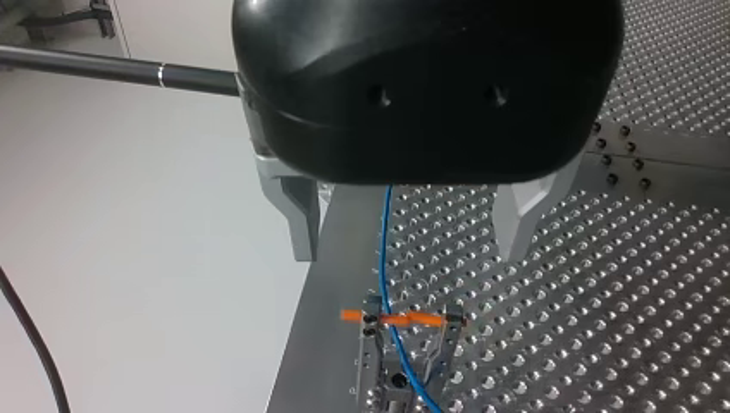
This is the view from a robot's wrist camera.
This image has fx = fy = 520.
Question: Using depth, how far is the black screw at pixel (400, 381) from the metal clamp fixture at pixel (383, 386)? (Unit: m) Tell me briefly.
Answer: 0.009 metres

